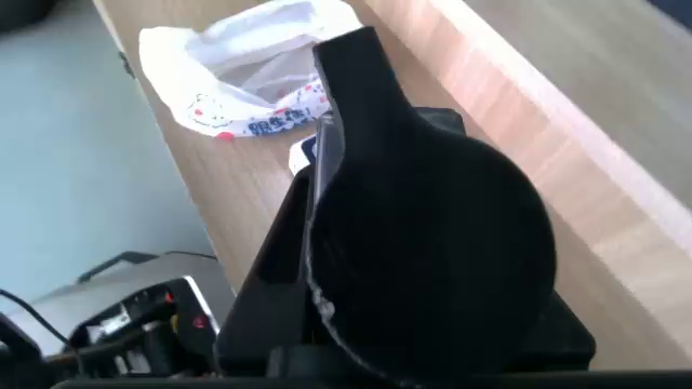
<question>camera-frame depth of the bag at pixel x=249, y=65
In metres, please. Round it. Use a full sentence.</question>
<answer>Measured from the camera, the bag at pixel x=249, y=65 is 0.61m away.</answer>
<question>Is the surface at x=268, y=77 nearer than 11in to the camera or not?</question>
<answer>no</answer>
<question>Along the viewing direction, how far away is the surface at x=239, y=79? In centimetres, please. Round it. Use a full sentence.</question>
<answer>The estimated depth of the surface at x=239, y=79 from the camera is 59cm.</answer>
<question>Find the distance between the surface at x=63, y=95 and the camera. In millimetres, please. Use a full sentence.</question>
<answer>In this image, the depth of the surface at x=63, y=95 is roughly 1384mm.</answer>
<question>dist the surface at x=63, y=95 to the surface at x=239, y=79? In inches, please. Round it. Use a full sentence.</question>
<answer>As the crow flies, the surface at x=63, y=95 to the surface at x=239, y=79 is 49in.</answer>
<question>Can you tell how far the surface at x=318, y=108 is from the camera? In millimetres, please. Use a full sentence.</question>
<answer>The surface at x=318, y=108 has a depth from the camera of 538mm.</answer>
